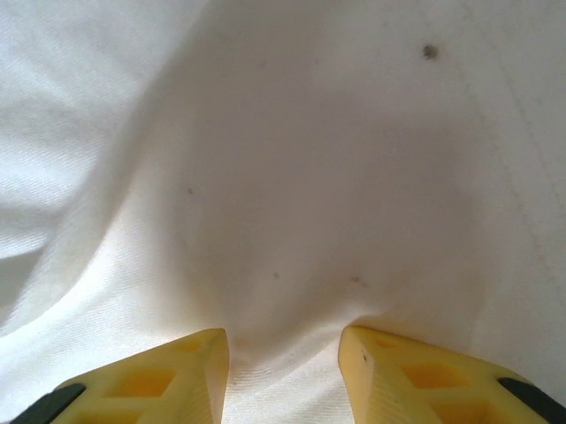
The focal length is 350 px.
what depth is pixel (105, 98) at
Roughly 8.5 cm.
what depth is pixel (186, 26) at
Roughly 7.5 cm.
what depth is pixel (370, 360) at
Roughly 7.5 cm.
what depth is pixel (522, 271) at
Roughly 7.5 cm.
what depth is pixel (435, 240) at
Roughly 7.7 cm.
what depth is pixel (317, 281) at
Roughly 8.7 cm.
